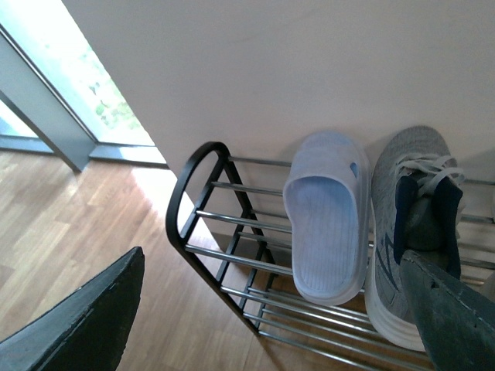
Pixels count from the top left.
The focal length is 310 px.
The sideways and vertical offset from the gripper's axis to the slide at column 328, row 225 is 8.9 cm to the right and 15.6 cm down.
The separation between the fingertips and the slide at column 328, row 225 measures 28.9 cm.
